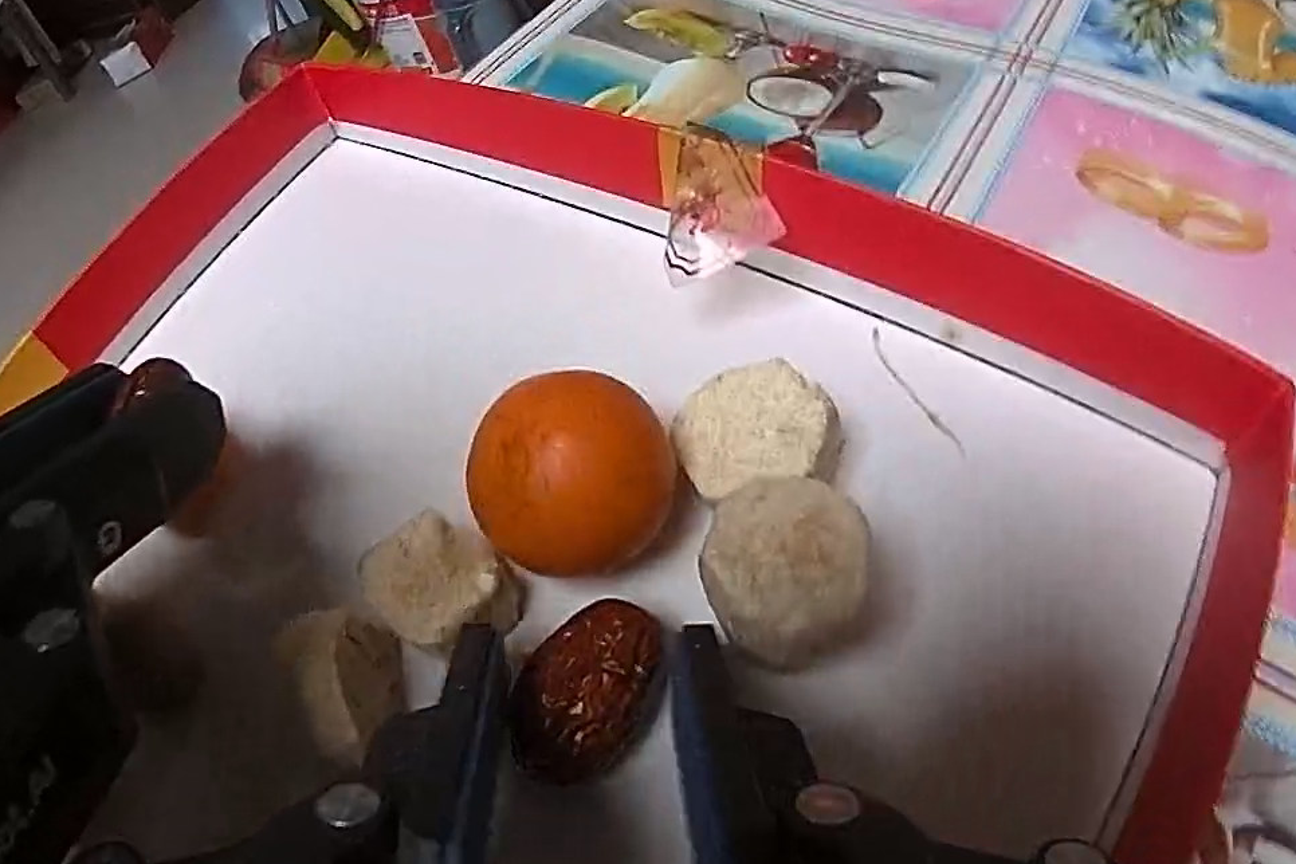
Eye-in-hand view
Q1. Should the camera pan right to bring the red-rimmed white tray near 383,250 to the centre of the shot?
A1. no

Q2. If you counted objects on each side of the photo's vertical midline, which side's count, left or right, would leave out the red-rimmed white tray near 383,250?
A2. right

